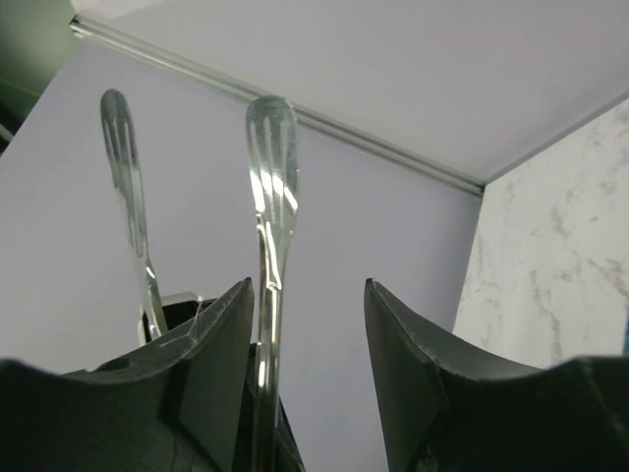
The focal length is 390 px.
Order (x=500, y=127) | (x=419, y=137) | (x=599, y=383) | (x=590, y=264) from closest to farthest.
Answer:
(x=599, y=383) < (x=590, y=264) < (x=500, y=127) < (x=419, y=137)

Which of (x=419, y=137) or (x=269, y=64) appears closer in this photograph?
(x=269, y=64)

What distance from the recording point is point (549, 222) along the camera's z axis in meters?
0.567

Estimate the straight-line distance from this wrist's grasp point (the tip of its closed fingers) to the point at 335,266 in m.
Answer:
0.642

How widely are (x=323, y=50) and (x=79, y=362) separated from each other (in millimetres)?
687

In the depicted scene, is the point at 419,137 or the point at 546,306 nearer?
the point at 546,306

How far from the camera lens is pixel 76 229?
0.718 meters

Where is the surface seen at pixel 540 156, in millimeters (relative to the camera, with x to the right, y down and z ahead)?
(390, -137, 654)

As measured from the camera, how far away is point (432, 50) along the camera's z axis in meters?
0.573

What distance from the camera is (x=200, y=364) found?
0.260 ft

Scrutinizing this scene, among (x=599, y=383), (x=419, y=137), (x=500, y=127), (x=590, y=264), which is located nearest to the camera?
(x=599, y=383)

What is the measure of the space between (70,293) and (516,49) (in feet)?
2.705

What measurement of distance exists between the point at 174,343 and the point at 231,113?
0.805 meters

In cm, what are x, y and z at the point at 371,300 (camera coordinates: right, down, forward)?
(2.0, 2.2, 13.1)

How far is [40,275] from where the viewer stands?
689 mm

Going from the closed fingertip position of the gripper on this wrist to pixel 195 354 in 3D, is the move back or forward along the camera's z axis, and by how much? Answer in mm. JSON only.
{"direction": "back", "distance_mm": 69}

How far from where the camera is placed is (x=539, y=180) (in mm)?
632

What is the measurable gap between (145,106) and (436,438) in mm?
875

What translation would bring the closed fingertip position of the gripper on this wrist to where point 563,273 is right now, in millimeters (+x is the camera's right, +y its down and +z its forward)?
(332, 28, 351)

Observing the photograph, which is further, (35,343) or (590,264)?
(35,343)

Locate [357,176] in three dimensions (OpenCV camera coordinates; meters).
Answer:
(0.097, -0.132, 0.841)

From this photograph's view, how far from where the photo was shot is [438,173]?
857 mm

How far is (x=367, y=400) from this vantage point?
29.07 inches

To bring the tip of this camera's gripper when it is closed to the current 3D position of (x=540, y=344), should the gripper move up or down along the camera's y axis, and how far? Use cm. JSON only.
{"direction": "down", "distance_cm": 11.9}

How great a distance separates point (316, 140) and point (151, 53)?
39.4 centimetres

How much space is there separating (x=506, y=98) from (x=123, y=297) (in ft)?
2.448

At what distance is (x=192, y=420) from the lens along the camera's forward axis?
0.074 metres
